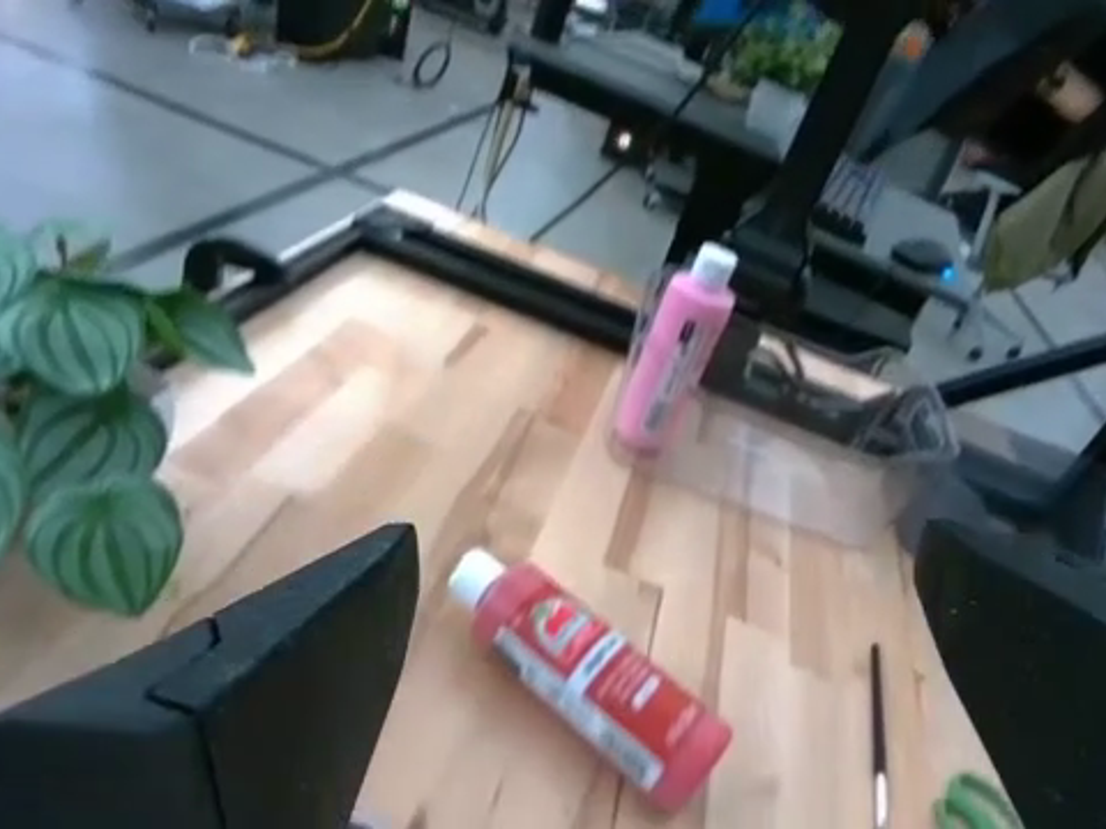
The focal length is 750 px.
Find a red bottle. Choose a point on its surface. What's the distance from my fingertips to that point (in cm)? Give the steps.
Where the fingertips would meet: at (670, 552), depth ≈ 11.0 cm
Red bottle: at (595, 678), depth ≈ 35.4 cm
Forward = object depth − fingertip depth = 35.4 − 11.0 = 24.4 cm
Right of the fingertips ≈ -1.3 cm
Down from the fingertips ≈ 10.3 cm
Straight-line distance = √(forward² + right² + down²) = √(24.4² + (-1.3)² + 10.3²) = 26.5 cm
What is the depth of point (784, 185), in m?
0.619
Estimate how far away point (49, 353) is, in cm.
30.7
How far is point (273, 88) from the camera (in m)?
3.616
